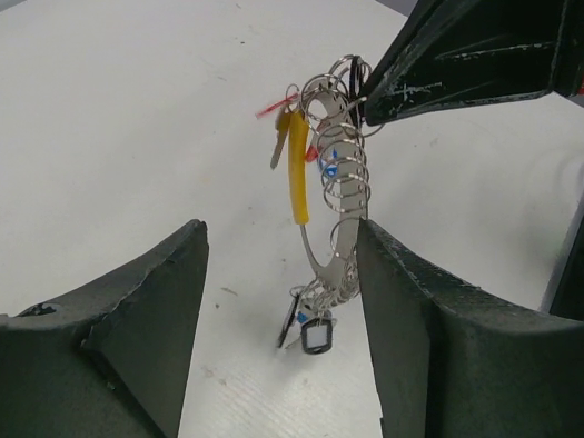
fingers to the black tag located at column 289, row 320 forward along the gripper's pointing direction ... 60 millimeters.
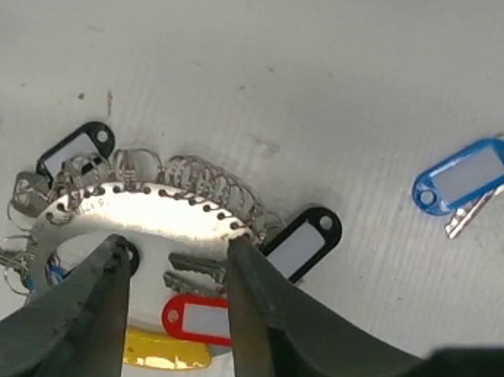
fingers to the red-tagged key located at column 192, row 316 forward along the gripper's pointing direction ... 49 millimeters.
